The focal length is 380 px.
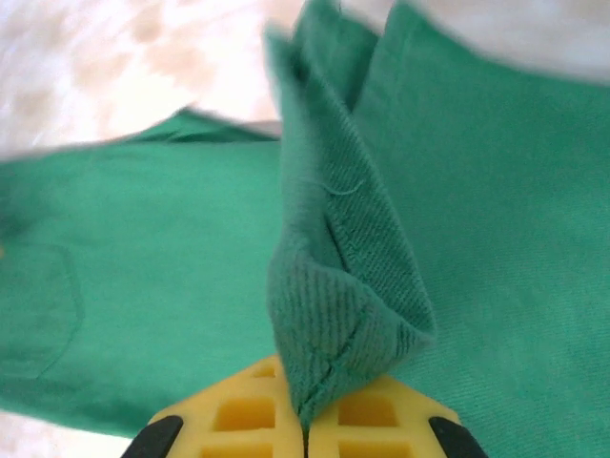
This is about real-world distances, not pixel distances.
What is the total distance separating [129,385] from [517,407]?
0.281 meters

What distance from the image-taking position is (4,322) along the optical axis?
350 millimetres

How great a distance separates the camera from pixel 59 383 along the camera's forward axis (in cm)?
32.1

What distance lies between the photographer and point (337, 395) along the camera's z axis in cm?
7.0

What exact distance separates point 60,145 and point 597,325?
1.461ft

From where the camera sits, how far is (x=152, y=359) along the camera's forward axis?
0.981 ft

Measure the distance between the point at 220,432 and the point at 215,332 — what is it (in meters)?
0.232

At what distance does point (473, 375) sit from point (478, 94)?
172 mm

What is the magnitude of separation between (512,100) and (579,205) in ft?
0.245

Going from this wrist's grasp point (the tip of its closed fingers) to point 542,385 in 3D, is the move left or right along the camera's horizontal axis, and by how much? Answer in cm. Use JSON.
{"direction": "right", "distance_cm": 13.4}

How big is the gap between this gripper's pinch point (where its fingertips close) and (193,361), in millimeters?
222

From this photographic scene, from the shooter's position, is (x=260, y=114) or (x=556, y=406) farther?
(x=260, y=114)

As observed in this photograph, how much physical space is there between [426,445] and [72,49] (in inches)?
17.37

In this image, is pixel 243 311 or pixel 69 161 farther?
pixel 69 161

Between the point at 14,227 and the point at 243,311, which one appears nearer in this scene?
the point at 243,311

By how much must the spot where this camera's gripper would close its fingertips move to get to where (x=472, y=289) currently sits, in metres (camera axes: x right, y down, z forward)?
(0.100, -0.001, 0.132)

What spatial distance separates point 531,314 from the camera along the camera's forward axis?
0.707 feet

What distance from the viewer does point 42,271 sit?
1.115ft

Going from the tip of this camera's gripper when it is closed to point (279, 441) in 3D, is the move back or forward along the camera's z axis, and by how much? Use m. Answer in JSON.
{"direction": "back", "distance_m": 0.036}

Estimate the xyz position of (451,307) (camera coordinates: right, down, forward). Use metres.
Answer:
(0.088, 0.045, 0.226)

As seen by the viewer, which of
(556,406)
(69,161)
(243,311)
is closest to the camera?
(556,406)

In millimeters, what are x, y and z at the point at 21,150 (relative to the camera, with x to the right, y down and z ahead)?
(-285, -83, 373)

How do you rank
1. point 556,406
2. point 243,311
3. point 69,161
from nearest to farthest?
point 556,406 → point 243,311 → point 69,161

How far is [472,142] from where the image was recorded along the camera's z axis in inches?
9.21

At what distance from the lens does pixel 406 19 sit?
0.834ft

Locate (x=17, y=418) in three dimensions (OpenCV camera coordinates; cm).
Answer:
(-27.0, 17.4, 34.9)

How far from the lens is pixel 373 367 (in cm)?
7.5
